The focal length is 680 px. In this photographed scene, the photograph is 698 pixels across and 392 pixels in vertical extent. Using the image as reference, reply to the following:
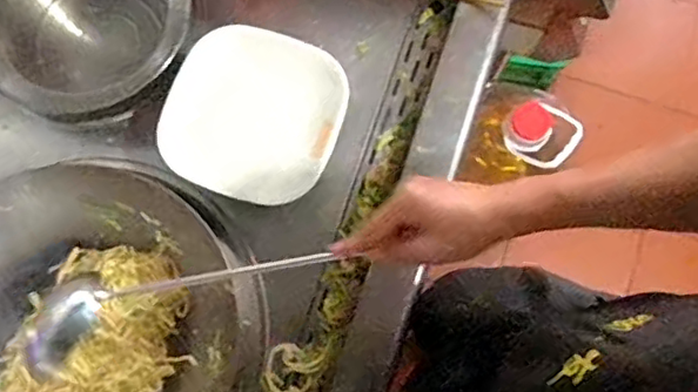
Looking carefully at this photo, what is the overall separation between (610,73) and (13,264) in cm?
151.7

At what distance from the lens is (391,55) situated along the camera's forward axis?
101.6 centimetres

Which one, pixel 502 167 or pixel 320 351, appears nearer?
pixel 320 351

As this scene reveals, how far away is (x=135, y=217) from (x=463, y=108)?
454mm

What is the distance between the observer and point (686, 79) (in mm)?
1800

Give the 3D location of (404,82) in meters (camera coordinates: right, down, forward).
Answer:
(0.084, -0.169, 1.003)

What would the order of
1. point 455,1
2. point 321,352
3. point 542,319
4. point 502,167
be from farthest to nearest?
point 502,167 > point 455,1 > point 321,352 > point 542,319

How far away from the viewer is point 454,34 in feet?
3.081

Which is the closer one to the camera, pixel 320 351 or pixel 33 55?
pixel 320 351

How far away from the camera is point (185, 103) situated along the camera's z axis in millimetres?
879

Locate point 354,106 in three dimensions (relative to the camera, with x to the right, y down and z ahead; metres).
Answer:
(0.009, -0.135, 1.010)

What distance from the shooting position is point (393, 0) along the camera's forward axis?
1039mm

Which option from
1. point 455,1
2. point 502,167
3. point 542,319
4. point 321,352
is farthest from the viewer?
point 502,167

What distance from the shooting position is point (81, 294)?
665 millimetres

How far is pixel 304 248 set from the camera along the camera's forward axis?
99.2 centimetres

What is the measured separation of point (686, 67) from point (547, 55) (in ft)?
2.608

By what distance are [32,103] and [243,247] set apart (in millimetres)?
369

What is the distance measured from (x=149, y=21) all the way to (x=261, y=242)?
0.433 metres

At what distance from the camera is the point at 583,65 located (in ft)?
5.875

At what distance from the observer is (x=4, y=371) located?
82.1cm

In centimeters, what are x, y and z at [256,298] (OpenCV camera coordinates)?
(-12.3, 13.8, 91.9)

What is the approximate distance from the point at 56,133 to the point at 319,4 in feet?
1.472

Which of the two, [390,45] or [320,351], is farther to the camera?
[390,45]
